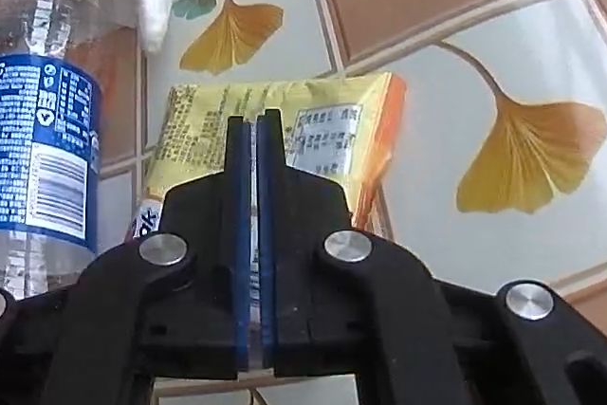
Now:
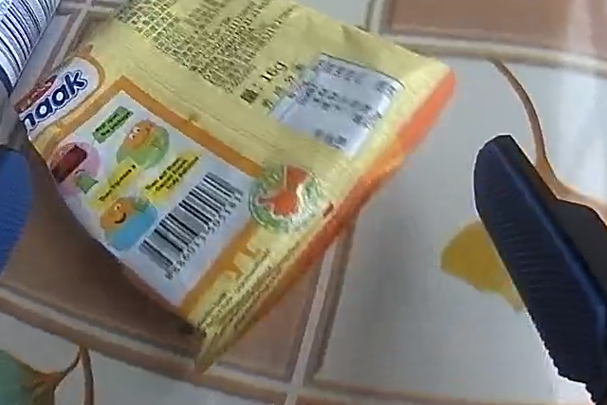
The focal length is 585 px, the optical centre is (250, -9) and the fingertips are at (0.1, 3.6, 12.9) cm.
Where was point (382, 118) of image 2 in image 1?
[356, 135]
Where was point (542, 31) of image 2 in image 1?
out of view
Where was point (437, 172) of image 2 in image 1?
[425, 143]
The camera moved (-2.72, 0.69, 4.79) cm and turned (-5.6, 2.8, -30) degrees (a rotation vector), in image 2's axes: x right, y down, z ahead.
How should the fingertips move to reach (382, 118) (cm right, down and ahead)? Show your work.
In image 1: (356, 135)
Lens distortion: small
Without the rotation = (356, 135) rotated by (5.6, -2.8, 30) degrees = (257, 103)
Disparity in x = 257 - 382 = -125 px
Pixels from centre = 257 - 250 = 7 px
Depth = (focal length * move right - pixels from centre * move ahead) / disparity = (585 * (-2.72) - 7 * 4.79) / (-125) = (-1591.2 - 33.53) / (-125) = -1624.73 / (-125) = 13.0 cm
Right of the camera = (x - centre x) * depth / focal length = (382 - 250) * 13.0 / 585 = 2.9 cm
Down from the camera = (y - centre y) * depth / focal length = (118 - (-9)) * 13.0 / 585 = 2.8 cm
From the fingertips = (right, down, depth) - fingertips = (2.9, 2.8, 13.0) - (0.1, 3.6, 12.9) = (2.8, -0.8, 0.1) cm
Between the fingers? maybe
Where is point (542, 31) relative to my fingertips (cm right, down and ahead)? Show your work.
In image 1: out of view, so can't triangulate
Depth by eye ~ 16.1 cm
Right of the camera ~ 8.9 cm
Down from the camera ~ 1.2 cm
From the fingertips = (right, down, depth) - fingertips = (8.9, 1.2, 16.1) - (0.1, 3.6, 12.9) = (8.8, -2.4, 3.2) cm
Between the fingers? no
